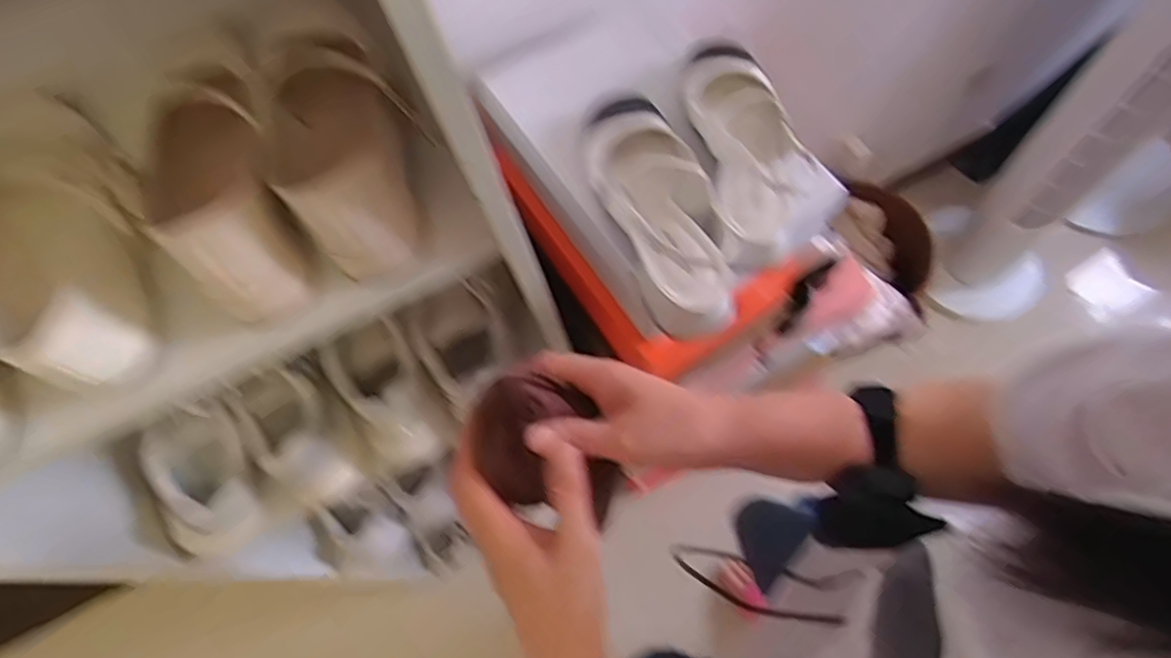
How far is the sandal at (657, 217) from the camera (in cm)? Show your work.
Edges: (610, 100), (719, 330)
Physical span ≈ 20.0 cm
Apparent span = √((719 - 610)² + (330 - 100)²) = 255 px
Focal length ≈ 660 px
Distance from the camera = focal length · physical span / apparent span = 660 · 20.0 / 255 = 51.8 cm
